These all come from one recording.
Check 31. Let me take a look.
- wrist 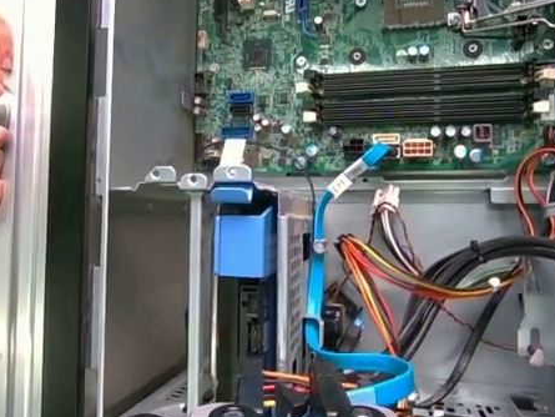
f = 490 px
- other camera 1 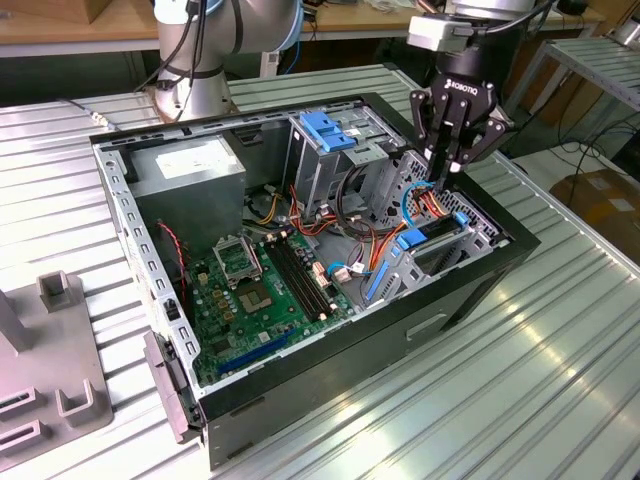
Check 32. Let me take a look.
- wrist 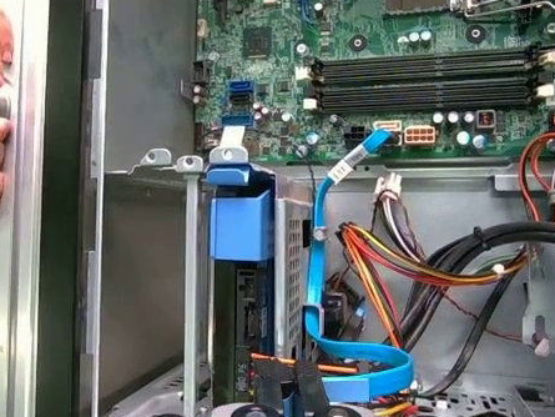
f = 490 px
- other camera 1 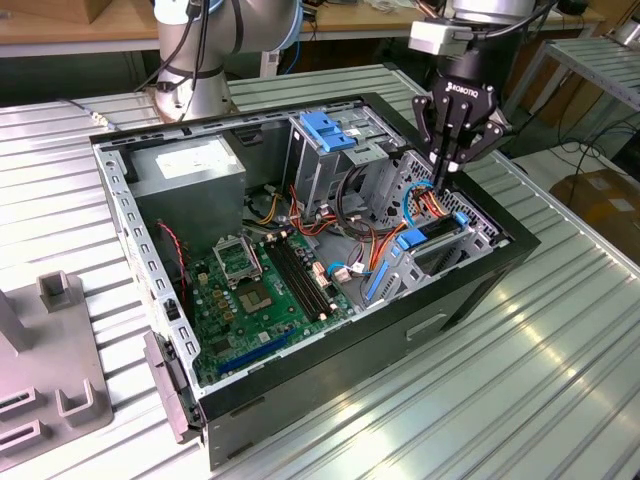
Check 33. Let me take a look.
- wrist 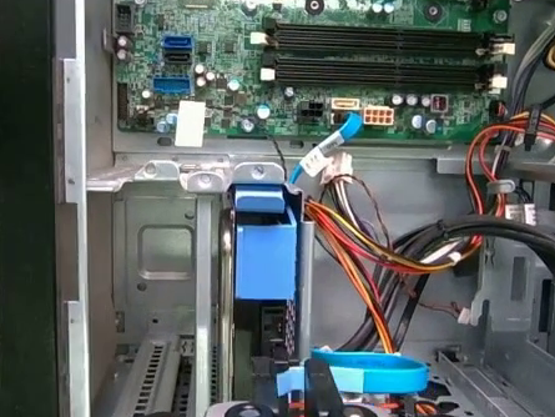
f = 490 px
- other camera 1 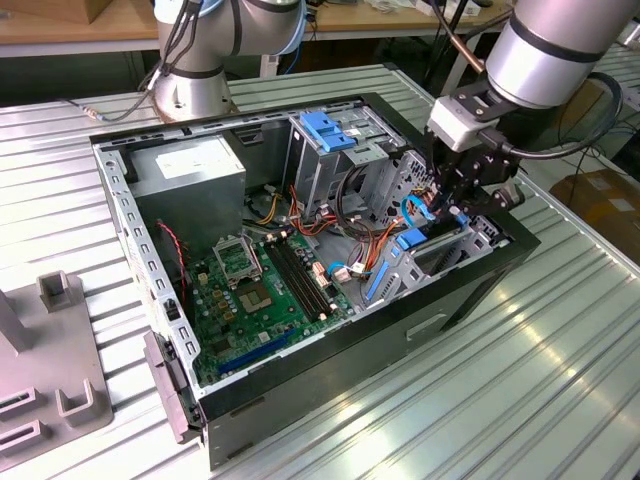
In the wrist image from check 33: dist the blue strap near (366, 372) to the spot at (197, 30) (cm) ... 21.9
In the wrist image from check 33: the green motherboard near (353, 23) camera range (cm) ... 30.5
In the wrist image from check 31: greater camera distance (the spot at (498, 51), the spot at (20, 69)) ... spot at (20, 69)
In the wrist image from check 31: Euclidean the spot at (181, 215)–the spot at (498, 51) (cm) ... 24.3
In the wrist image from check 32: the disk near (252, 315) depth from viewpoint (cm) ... 21.1
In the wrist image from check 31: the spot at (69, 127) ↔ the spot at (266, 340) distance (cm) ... 12.9
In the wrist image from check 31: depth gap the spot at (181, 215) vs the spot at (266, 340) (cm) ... 13.8
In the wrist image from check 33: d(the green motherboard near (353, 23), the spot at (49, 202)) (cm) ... 22.7
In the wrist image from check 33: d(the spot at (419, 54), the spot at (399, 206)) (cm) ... 9.9
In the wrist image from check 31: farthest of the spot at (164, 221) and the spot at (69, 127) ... spot at (164, 221)
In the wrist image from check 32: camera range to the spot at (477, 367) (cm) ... 33.2
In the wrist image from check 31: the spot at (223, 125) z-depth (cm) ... 36.5
